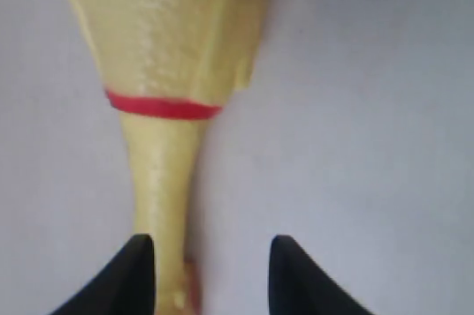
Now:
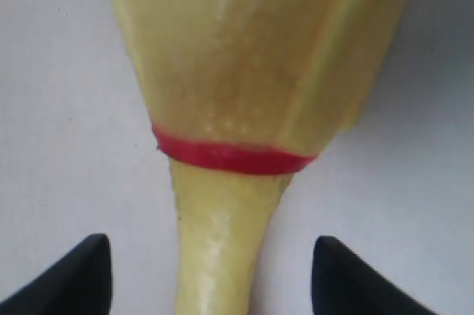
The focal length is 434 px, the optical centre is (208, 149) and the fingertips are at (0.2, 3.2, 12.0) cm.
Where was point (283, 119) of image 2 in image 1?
[192, 81]
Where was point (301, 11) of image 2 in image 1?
[195, 7]
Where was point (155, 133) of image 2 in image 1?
[105, 92]
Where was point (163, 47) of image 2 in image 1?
[107, 31]
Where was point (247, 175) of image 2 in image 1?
[172, 121]
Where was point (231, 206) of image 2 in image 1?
[163, 145]
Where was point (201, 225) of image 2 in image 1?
[142, 158]
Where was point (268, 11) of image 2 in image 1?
[173, 7]
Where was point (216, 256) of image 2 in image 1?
[155, 181]
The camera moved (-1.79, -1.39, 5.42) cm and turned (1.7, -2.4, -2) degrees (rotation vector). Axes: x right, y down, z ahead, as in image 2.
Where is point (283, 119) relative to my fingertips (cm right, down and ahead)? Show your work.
Same point in image 1: (192, 81)
Lens distortion: small
With the camera's turn undone = (192, 81) rotated by (-1.7, 2.4, 2) degrees = (212, 94)
Parallax in x = 212 - 283 = -71 px
Pixels from centre = 212 - 208 = 4 px
Depth = (focal length * move right - pixels from centre * move ahead) / parallax = (434 * (-1.79) - 4 * 5.42) / (-71) = (-776.86 - 21.68) / (-71) = -798.54 / (-71) = 11.2 cm
Right of the camera = (x - centre x) * depth / focal length = (283 - 208) * 11.2 / 434 = 1.9 cm
Down from the camera = (y - centre y) * depth / focal length = (119 - 149) * 11.2 / 434 = -0.8 cm
Offset = (right, down, depth) - fingertips = (1.9, -0.8, 11.2) - (0.2, 3.2, 12.0) = (1.7, -4.0, -0.8) cm
Between the fingers? no
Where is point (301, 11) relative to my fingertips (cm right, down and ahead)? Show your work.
Same point in image 1: (195, 7)
Lens distortion: small
With the camera's turn undone = (195, 7) rotated by (-1.7, 2.4, 2) degrees = (218, 21)
Parallax in x = 218 - 301 = -83 px
Pixels from centre = 218 - 208 = 10 px
Depth = (focal length * move right - pixels from centre * move ahead) / parallax = (434 * (-1.79) - 10 * 5.42) / (-83) = (-776.86 - 54.2) / (-83) = -831.06 / (-83) = 10.0 cm
Right of the camera = (x - centre x) * depth / focal length = (301 - 208) * 10.0 / 434 = 2.1 cm
Down from the camera = (y - centre y) * depth / focal length = (11 - 149) * 10.0 / 434 = -3.2 cm
Offset = (right, down, depth) - fingertips = (2.1, -3.2, 10.0) - (0.2, 3.2, 12.0) = (1.9, -6.4, -2.0) cm
Between the fingers? no
